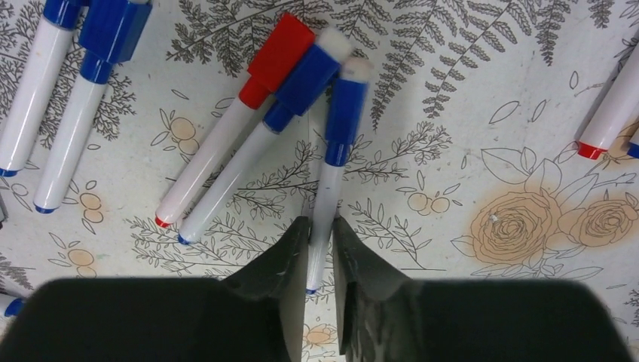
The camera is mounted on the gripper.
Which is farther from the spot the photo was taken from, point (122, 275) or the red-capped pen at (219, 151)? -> Point (122, 275)
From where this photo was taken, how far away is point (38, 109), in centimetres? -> 12.5 centimetres
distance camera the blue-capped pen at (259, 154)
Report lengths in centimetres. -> 13.5 centimetres
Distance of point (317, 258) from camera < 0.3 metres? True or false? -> True
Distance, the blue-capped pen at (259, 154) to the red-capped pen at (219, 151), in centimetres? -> 1.7 centimetres
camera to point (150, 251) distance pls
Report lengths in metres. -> 0.162 metres
